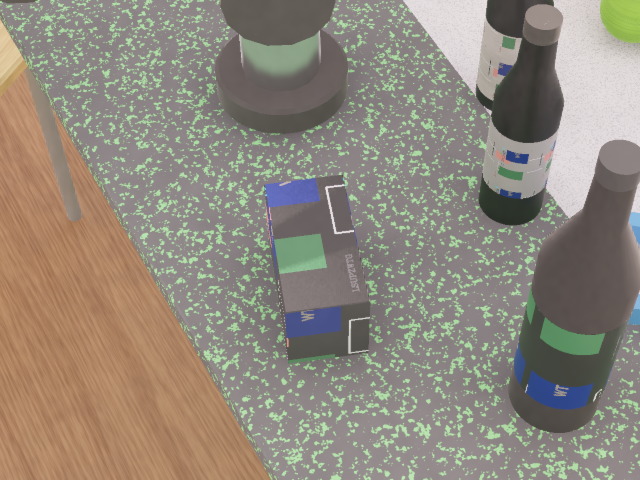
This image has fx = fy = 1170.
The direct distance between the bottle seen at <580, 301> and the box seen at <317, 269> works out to 24.0 cm.
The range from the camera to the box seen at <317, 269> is 96.9 cm.
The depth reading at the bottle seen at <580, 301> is 81.5 cm.
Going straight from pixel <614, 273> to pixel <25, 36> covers 73.1 cm.
